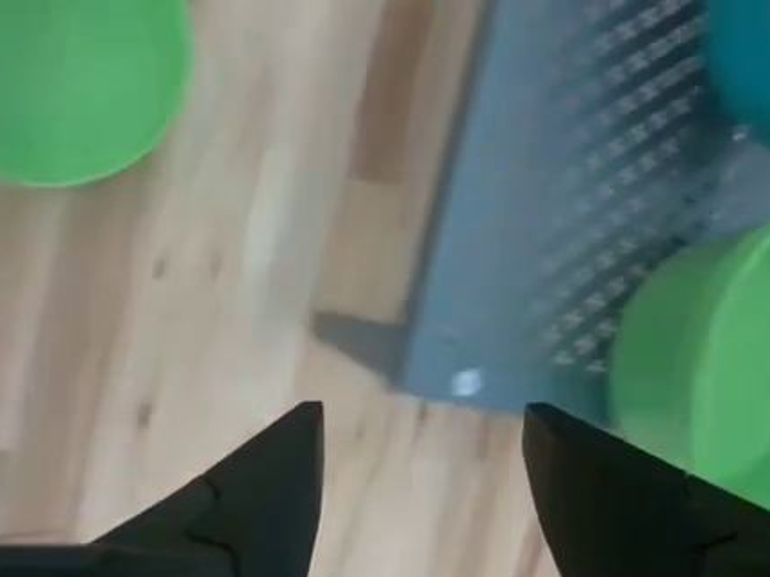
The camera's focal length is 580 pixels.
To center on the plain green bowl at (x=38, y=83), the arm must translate left.
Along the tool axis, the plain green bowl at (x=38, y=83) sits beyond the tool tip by 19 cm.
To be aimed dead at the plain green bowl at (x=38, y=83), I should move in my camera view up.
